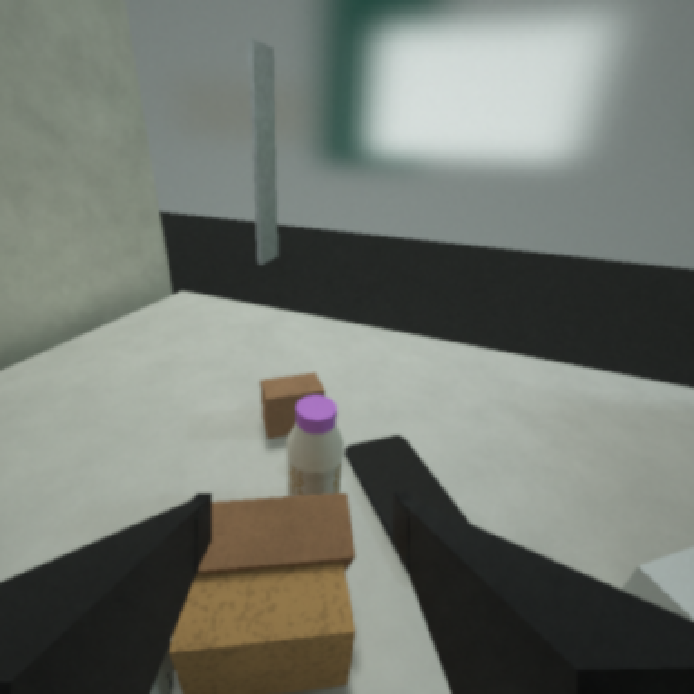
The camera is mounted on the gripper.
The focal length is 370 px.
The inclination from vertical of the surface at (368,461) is 90 deg.
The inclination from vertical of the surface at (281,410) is 0 deg.
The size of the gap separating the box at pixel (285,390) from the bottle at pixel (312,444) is 7 cm.
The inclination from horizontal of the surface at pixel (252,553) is 22 deg.
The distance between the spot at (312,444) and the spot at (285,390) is 13 cm.
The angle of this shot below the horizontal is 28 deg.
